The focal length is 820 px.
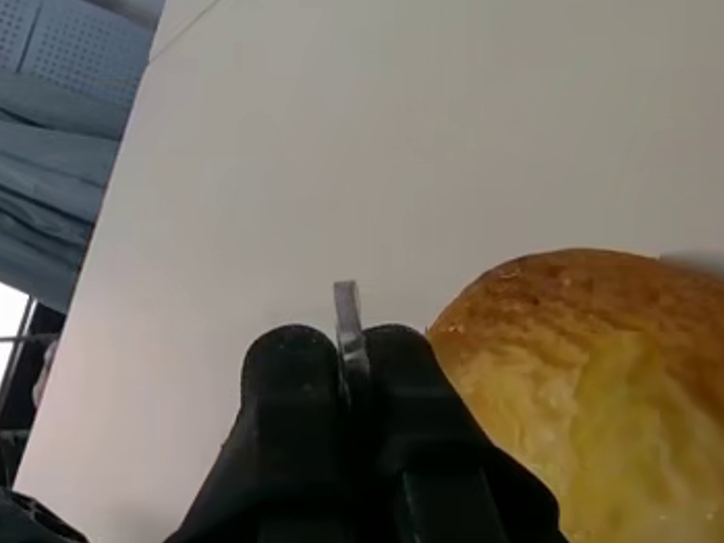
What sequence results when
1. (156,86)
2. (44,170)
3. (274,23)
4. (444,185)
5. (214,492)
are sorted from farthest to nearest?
(44,170) → (156,86) → (274,23) → (444,185) → (214,492)

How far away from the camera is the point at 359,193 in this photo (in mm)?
274

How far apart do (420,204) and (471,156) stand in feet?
0.073

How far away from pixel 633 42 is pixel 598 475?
10.1 centimetres

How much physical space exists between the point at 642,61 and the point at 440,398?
5.11 inches

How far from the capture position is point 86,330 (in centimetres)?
56.9

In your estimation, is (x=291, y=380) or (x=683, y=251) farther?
(x=683, y=251)

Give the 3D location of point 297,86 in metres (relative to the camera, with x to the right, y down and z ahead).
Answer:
(-0.028, -0.079, 0.353)

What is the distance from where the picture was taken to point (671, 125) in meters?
0.172

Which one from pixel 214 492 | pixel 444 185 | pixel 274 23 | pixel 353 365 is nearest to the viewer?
pixel 214 492

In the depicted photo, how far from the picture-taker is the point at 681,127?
0.170m

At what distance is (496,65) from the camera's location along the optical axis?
0.230 m

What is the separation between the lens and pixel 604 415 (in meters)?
0.137

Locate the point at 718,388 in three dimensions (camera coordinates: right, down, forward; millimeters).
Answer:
(50, 17, 123)

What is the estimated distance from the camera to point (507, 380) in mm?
158

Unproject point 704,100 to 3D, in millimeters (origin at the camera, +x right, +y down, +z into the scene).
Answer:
(65, -33, 167)

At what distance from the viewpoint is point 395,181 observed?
0.842ft

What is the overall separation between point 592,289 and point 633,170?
0.129ft

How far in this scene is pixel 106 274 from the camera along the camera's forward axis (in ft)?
1.847

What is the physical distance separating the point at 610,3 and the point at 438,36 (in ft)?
0.237

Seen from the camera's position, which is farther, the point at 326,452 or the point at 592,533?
the point at 592,533
